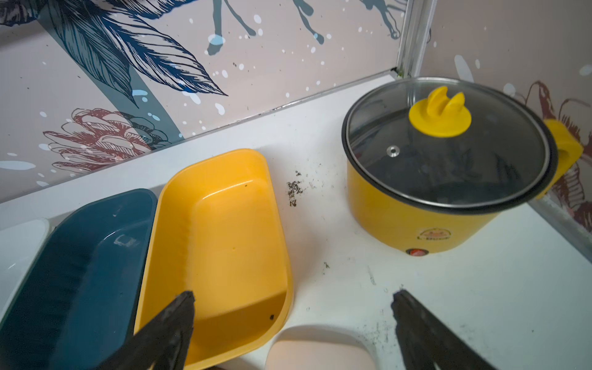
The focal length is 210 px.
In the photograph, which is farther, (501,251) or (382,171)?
(501,251)

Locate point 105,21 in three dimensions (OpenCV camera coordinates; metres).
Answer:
(-0.321, -0.256, 0.352)

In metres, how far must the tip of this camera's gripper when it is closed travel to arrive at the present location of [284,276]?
0.180

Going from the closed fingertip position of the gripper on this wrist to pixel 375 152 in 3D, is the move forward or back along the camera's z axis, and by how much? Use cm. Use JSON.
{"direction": "forward", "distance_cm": 10.0}

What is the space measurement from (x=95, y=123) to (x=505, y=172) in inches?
26.80

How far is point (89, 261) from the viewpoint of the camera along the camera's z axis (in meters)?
0.328

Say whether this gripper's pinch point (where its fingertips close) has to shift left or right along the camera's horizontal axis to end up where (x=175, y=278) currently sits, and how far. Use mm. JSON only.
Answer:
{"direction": "left", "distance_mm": 154}

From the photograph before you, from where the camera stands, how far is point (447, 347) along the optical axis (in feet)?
0.207

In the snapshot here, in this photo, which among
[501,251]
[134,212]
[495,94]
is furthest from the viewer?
[134,212]

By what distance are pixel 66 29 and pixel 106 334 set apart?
0.453 meters

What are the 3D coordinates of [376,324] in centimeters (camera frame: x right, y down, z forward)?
(8.9, 14.2, 22.4)

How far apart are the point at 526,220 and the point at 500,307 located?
113 mm

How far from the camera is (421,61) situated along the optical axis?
0.478 meters

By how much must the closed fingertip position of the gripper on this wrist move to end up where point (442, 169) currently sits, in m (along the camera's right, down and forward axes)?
(0.121, -0.061, 0.074)

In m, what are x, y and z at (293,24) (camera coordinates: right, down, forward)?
(-0.002, -0.295, 0.413)

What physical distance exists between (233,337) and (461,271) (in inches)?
10.59

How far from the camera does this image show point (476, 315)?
0.212 metres

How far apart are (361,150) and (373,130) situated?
25mm

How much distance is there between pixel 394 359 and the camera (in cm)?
20.6

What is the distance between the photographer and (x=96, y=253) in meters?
0.336

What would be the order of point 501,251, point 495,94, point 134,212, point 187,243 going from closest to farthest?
point 495,94 < point 501,251 < point 187,243 < point 134,212

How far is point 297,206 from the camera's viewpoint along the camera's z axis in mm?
324

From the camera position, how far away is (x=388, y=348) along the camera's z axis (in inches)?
8.32

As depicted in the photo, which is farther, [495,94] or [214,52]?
[214,52]

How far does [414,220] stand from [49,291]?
17.97 inches

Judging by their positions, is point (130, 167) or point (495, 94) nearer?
point (495, 94)

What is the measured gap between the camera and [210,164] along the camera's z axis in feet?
1.082
